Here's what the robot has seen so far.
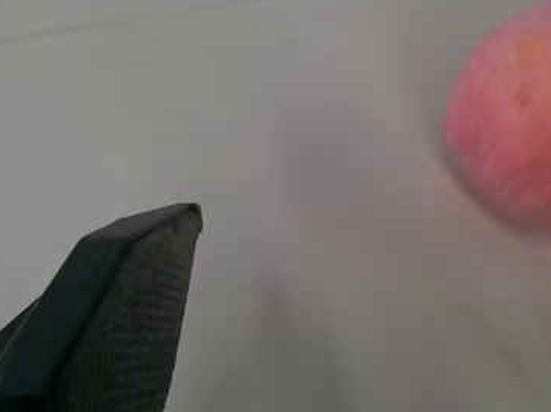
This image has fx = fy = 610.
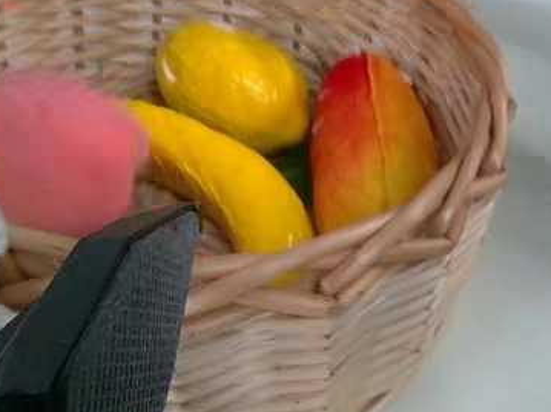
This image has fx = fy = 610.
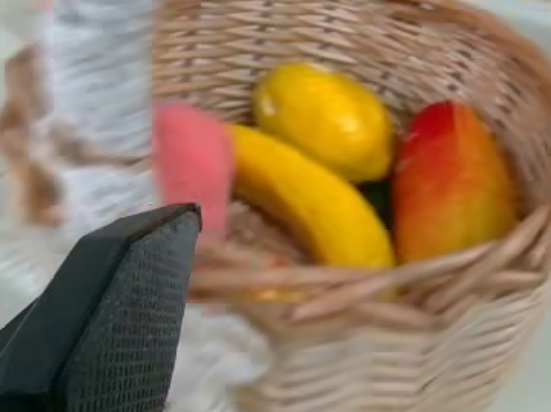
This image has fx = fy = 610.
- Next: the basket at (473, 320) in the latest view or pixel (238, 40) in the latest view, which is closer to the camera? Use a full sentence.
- Weighing the basket at (473, 320) in the latest view against pixel (238, 40) in the latest view for camera distance, the nearer is the basket at (473, 320) in the latest view.
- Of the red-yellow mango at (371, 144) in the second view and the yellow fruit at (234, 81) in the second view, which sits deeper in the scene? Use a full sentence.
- Of the red-yellow mango at (371, 144) in the second view and the yellow fruit at (234, 81) in the second view, the more remote from the camera is the yellow fruit.
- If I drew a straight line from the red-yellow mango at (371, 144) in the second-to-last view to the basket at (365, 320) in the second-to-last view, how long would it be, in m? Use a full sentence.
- The red-yellow mango at (371, 144) in the second-to-last view and the basket at (365, 320) in the second-to-last view are 0.08 metres apart.
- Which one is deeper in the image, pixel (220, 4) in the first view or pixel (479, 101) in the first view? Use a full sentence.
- Looking at pixel (479, 101) in the first view and pixel (220, 4) in the first view, the one further back is pixel (220, 4) in the first view.
